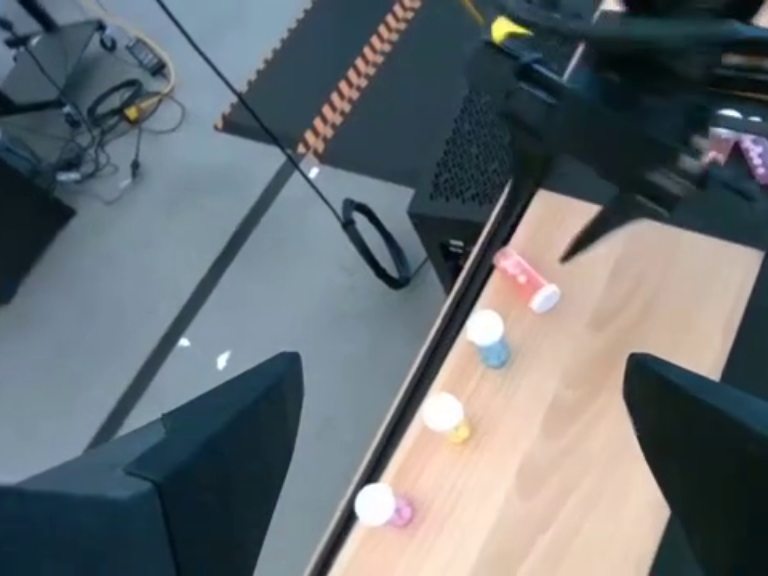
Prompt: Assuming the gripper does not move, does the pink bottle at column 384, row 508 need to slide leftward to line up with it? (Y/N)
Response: N

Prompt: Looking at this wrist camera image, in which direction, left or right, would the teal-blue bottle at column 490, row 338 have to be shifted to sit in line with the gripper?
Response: Left

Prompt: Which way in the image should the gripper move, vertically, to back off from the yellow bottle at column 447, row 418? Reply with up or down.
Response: Up

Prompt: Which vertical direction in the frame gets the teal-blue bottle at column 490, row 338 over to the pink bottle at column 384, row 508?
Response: Down

